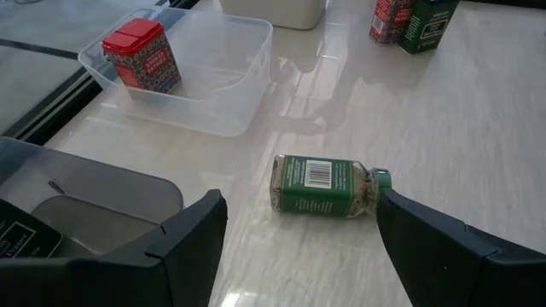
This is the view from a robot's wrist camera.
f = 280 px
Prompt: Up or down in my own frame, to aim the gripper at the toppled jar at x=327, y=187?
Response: Shift down.

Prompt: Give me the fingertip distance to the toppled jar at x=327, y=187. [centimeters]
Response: I'd put it at 13.8 cm.

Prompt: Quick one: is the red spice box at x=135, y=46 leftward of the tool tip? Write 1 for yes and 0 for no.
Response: 1

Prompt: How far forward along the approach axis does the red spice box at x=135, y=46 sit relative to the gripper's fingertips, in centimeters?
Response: About 23.5 cm along the axis.

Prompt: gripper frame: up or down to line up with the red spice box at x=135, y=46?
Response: Move up.

